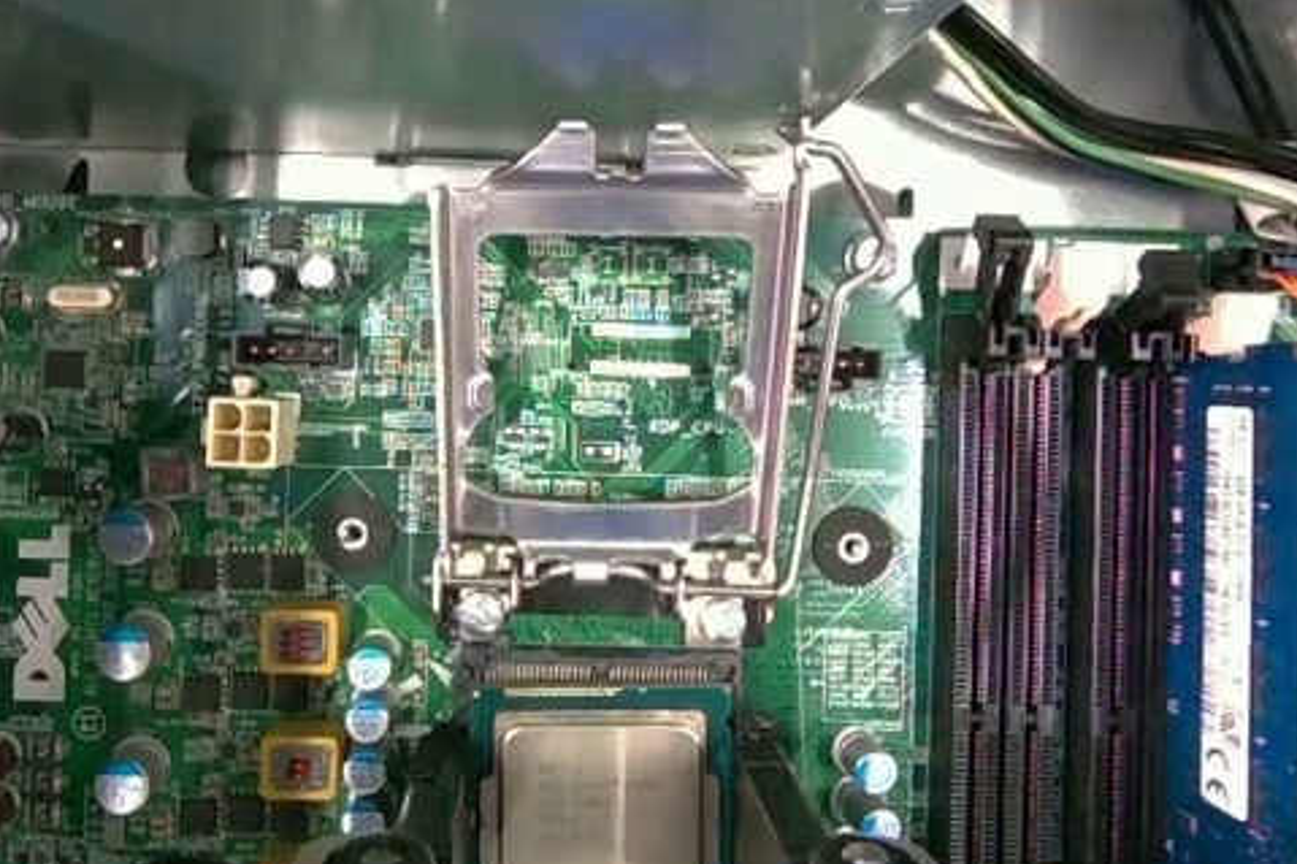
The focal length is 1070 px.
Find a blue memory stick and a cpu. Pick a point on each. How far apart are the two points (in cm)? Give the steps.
Blue memory stick: at (1244, 613), depth ≈ 13.8 cm
Cpu: at (605, 819), depth ≈ 15.0 cm
Offset in the image plane ≈ 8.9 cm
Depth offset = 15.0 - 13.8 = 1.2 cm
Straight-line distance = sqrt(offset in the image plane^2 + depth offset^2) = sqrt(8.9^2 + 1.2^2) = 9.0 cm
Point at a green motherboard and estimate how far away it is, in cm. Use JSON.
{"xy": [158, 505], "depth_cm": 16.0}
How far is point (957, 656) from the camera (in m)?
0.159
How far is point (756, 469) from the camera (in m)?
0.151
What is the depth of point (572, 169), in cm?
13.5
